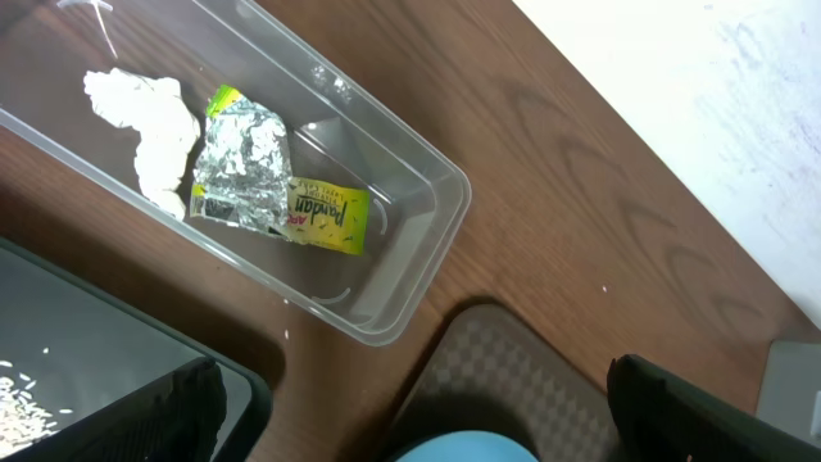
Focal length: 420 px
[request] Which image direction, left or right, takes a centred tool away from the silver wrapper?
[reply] right
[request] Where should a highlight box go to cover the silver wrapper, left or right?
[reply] left
